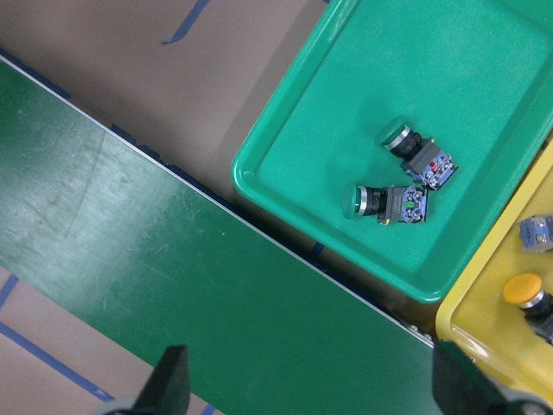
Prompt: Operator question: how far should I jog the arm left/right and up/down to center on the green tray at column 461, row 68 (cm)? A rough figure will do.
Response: right 18 and up 17

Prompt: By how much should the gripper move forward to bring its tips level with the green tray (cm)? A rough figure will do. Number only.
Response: 28

